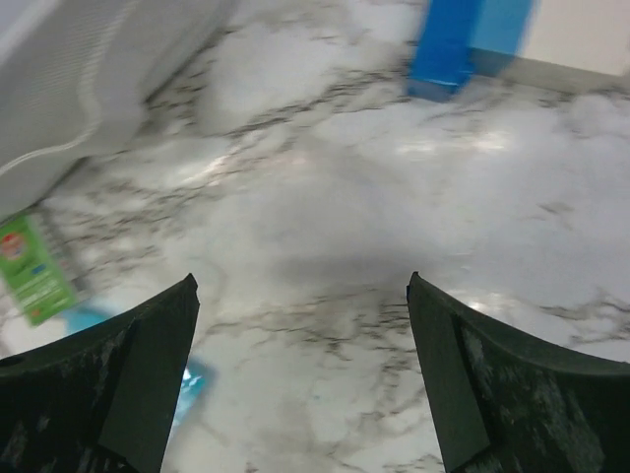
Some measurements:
1. The gripper must shift which way to line up with the green label, left or right?
Left.
2. I need the approach-axis distance from the fingertips to the green label. In millimetres, please.
42 millimetres.
